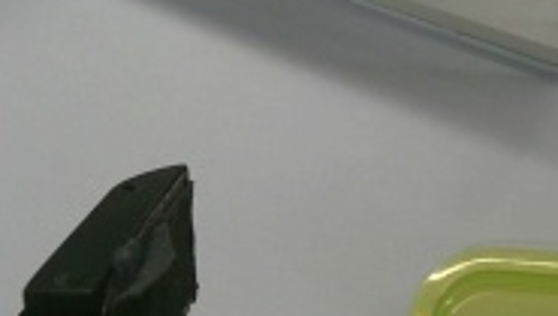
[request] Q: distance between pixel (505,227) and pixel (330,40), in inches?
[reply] Close to 5.1 inches.
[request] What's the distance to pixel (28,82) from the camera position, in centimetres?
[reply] 35.1 centimetres, roughly.
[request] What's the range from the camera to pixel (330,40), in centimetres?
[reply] Depth: 31.7 centimetres.
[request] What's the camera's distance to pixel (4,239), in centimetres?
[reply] Around 29.5 centimetres.
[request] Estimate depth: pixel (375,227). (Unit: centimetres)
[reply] It's roughly 25.2 centimetres from the lens.
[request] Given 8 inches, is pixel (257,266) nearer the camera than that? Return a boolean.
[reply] false
